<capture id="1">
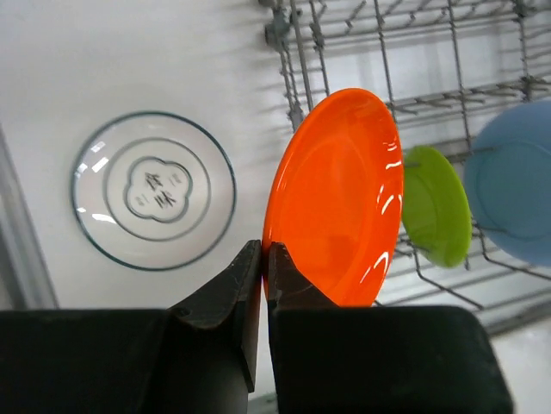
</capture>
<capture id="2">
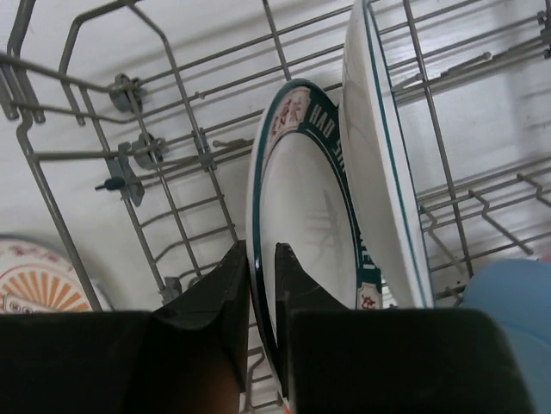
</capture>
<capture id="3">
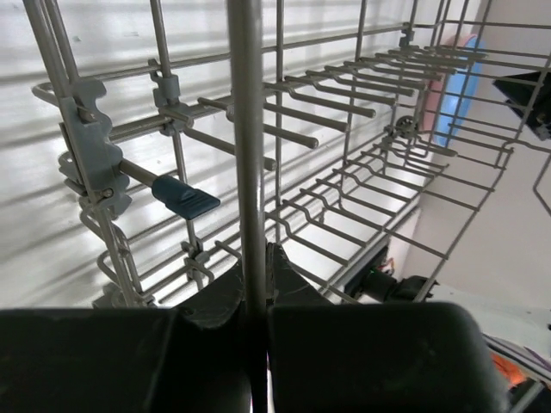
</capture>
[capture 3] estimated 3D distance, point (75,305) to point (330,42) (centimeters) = 29.5
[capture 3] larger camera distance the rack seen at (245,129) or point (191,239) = point (191,239)
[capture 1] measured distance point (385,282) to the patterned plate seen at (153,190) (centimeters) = 36.1
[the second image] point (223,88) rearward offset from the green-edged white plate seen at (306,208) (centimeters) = 10.1
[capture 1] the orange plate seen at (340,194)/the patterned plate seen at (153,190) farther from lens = patterned plate
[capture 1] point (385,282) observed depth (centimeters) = 51.5
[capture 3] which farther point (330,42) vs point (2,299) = point (330,42)
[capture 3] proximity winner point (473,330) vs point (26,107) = point (473,330)
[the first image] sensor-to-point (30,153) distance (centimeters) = 41.9
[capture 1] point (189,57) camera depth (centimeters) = 44.0
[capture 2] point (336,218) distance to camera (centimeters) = 22.7
